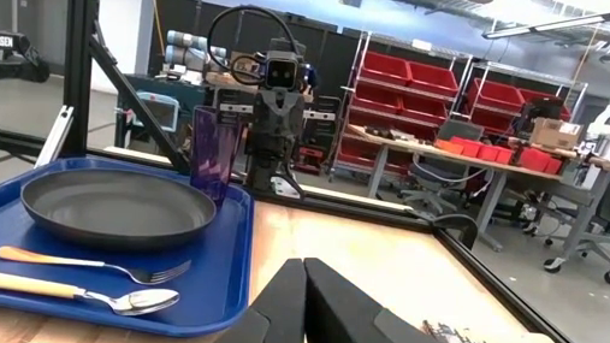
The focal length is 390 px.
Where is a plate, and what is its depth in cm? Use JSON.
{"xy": [118, 205], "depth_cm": 56.5}
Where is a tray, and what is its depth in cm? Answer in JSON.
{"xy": [226, 271], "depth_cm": 46.7}
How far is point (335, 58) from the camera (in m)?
3.987
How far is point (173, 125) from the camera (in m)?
2.575
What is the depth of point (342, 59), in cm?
398.9
